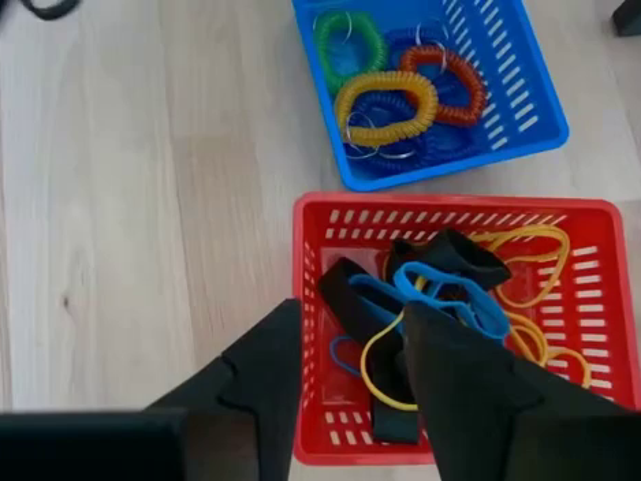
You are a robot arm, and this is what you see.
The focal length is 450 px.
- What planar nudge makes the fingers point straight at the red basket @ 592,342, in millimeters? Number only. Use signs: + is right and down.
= [123, 64]
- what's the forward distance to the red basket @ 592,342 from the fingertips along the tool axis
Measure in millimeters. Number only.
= 88
